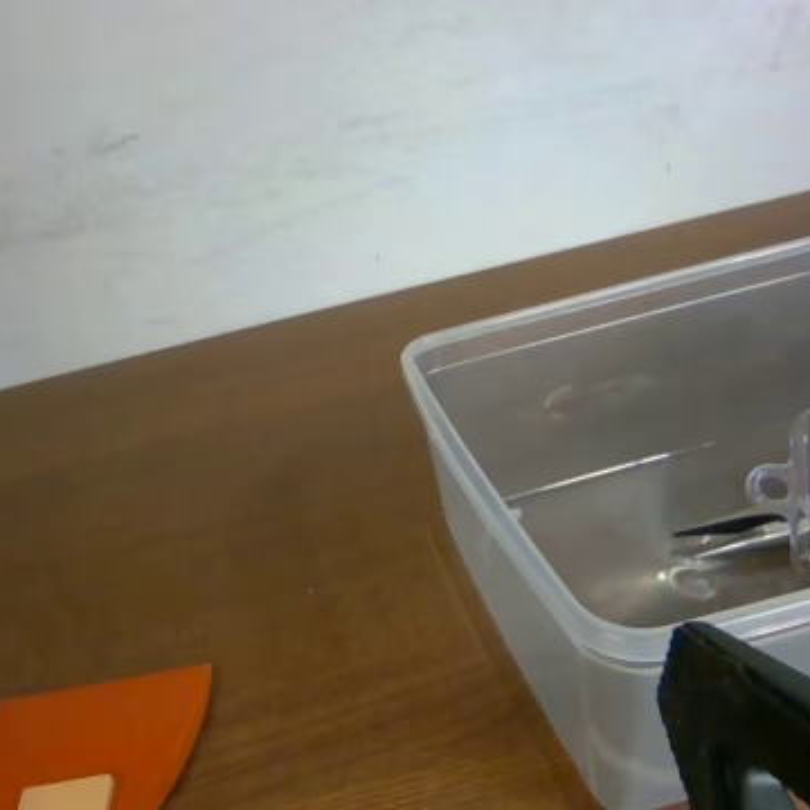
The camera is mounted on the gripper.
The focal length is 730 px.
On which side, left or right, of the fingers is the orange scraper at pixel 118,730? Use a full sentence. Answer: In the photo, the orange scraper at pixel 118,730 is found to the left of the gripper.
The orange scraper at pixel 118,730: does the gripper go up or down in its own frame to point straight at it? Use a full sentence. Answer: For pointing at the orange scraper at pixel 118,730, the required vertical shift in gripper coordinates is down.
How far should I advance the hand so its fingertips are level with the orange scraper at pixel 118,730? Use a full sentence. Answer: Moving straight along its axis, the tool tip reaches the level of the orange scraper at pixel 118,730 after 5.2 inches.
